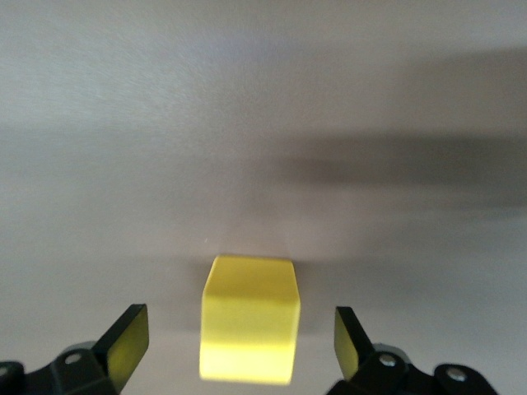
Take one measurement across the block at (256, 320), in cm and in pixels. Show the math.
Actual size ~ 4.9 cm
Edge pixels: (201, 316), (298, 323)
Apparent size = sqrt((298 - 201)**2 + (323 - 316)**2) = 97 px
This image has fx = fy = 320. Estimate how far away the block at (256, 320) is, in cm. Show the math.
Distance = focal length * actual size / apparent size = 320 * 4.9 / 97 = 16.2 cm
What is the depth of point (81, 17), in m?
0.172
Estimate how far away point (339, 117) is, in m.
0.185
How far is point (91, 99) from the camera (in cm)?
18.2
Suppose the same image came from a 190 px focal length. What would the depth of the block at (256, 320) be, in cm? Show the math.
Distance = focal length * actual size / apparent size = 190 * 4.9 / 97 = 9.6 cm
